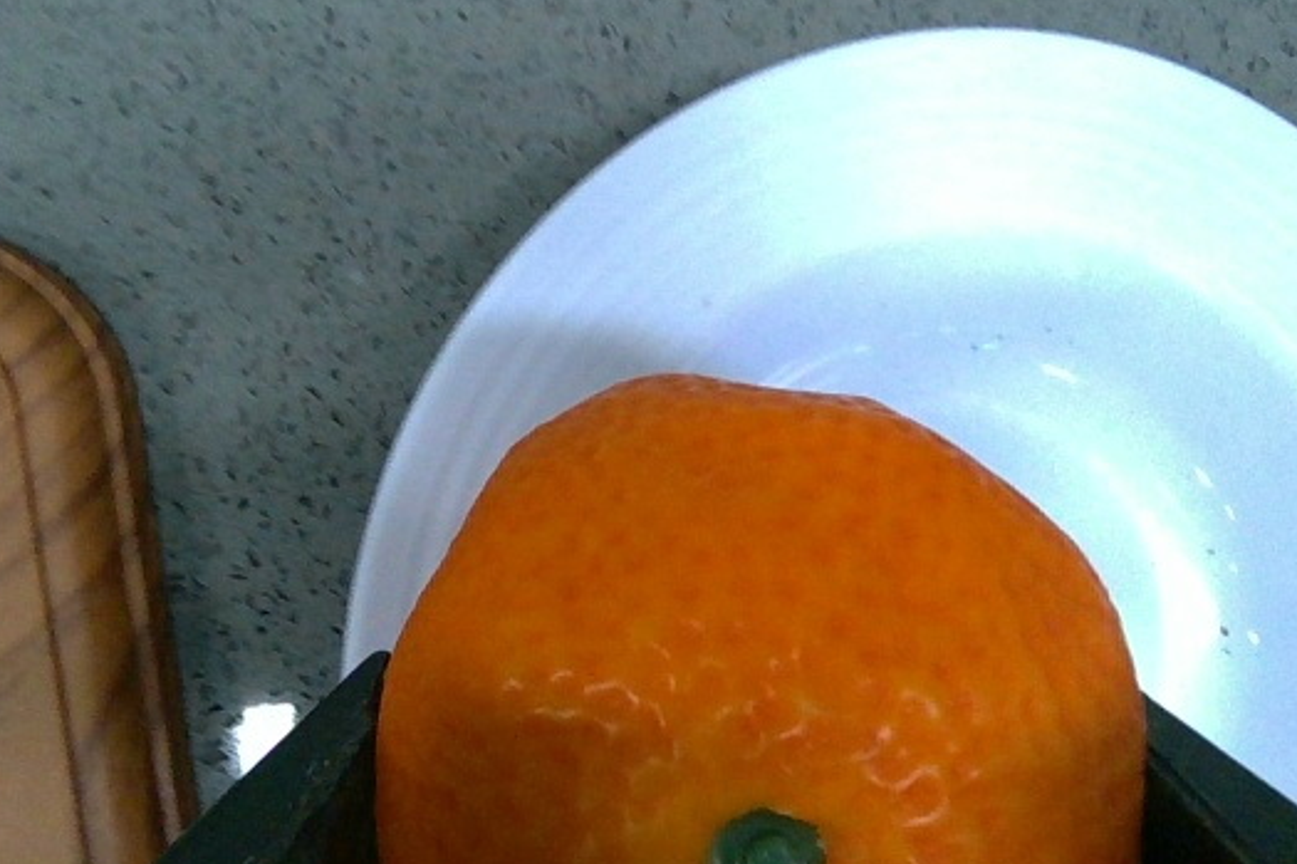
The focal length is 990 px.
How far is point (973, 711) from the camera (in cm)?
7.1
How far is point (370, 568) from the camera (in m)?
0.143
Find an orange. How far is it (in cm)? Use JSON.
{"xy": [763, 751], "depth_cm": 6.9}
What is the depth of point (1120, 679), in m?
0.079
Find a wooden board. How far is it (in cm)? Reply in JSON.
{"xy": [16, 743], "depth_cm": 15.6}
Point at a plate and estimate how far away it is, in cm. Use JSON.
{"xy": [1055, 243], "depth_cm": 17.2}
